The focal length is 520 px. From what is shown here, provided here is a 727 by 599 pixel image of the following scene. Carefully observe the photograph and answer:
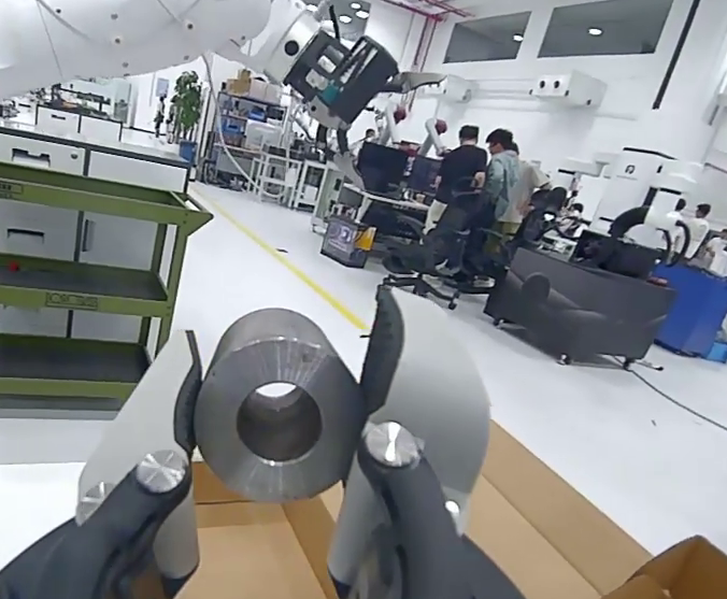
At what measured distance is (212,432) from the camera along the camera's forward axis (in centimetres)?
10.7

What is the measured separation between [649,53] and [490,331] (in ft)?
13.145

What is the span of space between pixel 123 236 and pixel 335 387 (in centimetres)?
174.5

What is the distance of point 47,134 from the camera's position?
1395 mm

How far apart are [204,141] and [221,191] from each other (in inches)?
22.24

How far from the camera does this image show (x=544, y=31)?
6.580 metres

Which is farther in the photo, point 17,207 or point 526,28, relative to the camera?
point 526,28

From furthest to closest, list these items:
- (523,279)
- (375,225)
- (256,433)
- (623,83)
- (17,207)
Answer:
(623,83), (375,225), (523,279), (17,207), (256,433)

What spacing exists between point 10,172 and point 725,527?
2848 millimetres

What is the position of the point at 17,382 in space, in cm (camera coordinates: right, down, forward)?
(-104.9, 24.7, 138.3)

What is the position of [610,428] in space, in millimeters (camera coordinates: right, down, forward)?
(1216, 648, 2776)

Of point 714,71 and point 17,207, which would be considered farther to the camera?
point 714,71

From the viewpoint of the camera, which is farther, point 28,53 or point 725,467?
point 725,467

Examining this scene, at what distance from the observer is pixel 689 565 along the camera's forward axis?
0.398 metres

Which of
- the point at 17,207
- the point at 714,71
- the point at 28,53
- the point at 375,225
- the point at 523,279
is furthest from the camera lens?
the point at 714,71

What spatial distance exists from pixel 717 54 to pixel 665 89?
0.508m

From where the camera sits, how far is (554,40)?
6.549m

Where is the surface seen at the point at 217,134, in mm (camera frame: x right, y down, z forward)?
(-1627, -1828, 5598)

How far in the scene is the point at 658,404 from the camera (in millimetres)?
3340

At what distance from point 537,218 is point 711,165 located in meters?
3.058

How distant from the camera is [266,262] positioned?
376.3cm

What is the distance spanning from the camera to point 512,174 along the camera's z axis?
12.699ft

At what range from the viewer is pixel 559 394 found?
119.72 inches
